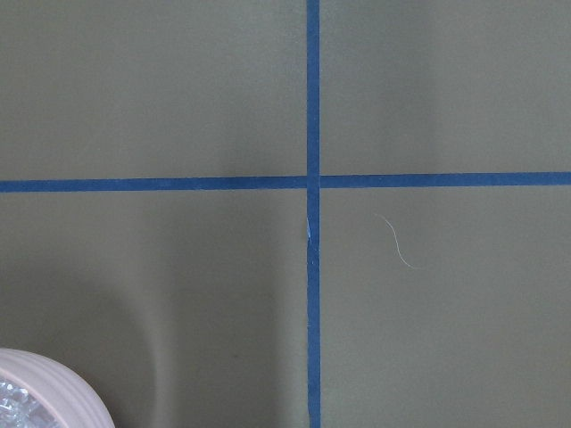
[request] From the camera, how far is the spot at pixel (507, 375)? Report lengths in millimeters.
[reply] approx. 315 millimetres
[request] What depth would a depth sensor at the camera report for the spot at pixel (85, 154)? Report lengths in millimeters.
[reply] approx. 344 millimetres
[request] Along the viewing direction, how far away is the spot at pixel (277, 257)? Report lengths in millimeters.
[reply] approx. 329 millimetres
